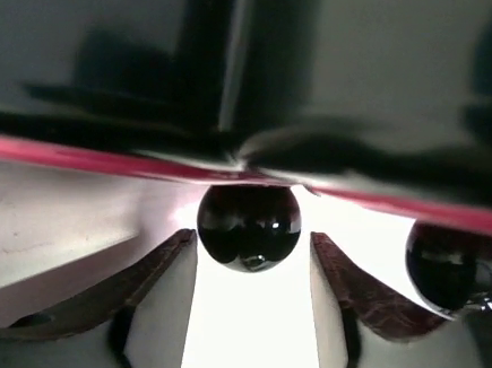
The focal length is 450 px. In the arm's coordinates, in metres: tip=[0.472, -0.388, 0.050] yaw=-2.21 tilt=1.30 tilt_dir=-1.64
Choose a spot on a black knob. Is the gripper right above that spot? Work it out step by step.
Black knob: pixel (249, 225)
Spot straight below the gripper: (174, 228)
Gap right in the picture ~ -0.017 m (measured in the arm's xy plane; from this camera angle, the point appears right of the landing spot)
Gap up in the picture ~ 0.012 m
Picture right, in the arm's axes = (cos(yaw), sin(yaw)) = (cos(-2.21), sin(-2.21)) = (-0.597, -0.803)
Picture up, in the arm's axes = (-sin(yaw), cos(yaw)) = (0.803, -0.597)
Move = gap right * picture right + gap up * picture up = -0.017 * (-0.597, -0.803) + 0.012 * (0.803, -0.597) = (0.020, 0.006) m
Goal = tip + move = (0.472, -0.388) + (0.020, 0.006) = (0.492, -0.382) m
Distance to move = sqrt(0.020**2 + 0.006**2) = 0.021 m
Lined up (within 0.02 m)? 0.021 >= 0.02, so no
